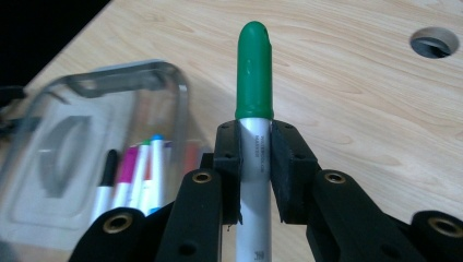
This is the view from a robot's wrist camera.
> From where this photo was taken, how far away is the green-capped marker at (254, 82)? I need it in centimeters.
Looks like 10.5 centimeters.
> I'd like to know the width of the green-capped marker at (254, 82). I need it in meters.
Probably around 0.016 meters.
